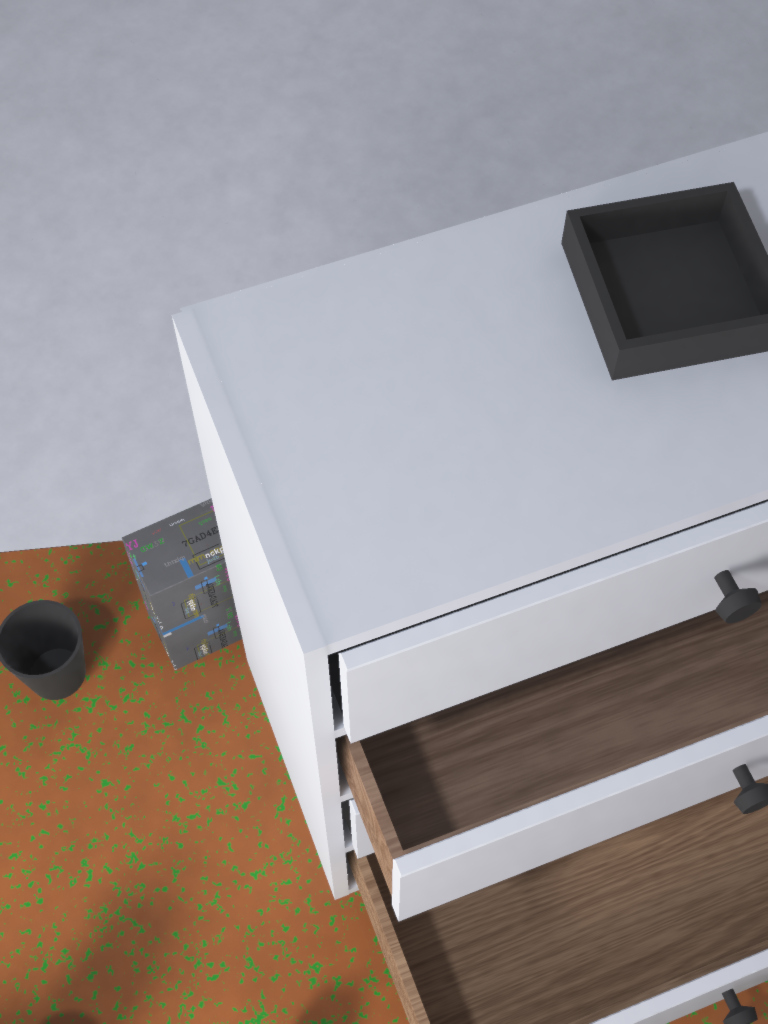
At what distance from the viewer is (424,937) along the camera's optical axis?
46.12 inches

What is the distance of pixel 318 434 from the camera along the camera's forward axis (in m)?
0.81

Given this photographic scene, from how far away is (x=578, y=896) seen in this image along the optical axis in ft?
3.90

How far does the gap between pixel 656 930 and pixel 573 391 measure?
0.57 m

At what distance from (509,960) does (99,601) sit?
1.696ft

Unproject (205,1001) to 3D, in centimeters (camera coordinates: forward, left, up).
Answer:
(116.1, 15.1, -41.4)

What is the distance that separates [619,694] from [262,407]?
0.36 meters

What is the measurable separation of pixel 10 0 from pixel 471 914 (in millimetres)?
2456

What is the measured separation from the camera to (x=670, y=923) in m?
1.18

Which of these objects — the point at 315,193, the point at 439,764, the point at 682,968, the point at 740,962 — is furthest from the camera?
the point at 315,193

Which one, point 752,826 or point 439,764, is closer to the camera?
point 439,764

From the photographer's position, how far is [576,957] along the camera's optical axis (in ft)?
3.82

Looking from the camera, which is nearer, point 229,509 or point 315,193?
point 229,509

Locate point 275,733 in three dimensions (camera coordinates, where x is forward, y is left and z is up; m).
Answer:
(1.255, 0.099, -0.202)

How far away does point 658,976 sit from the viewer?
115.5cm

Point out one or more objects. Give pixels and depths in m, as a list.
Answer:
- cup (44, 648): 1.310 m
- tray (670, 279): 0.858 m

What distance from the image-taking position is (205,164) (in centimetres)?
272.5

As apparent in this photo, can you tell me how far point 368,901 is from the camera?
1136 millimetres
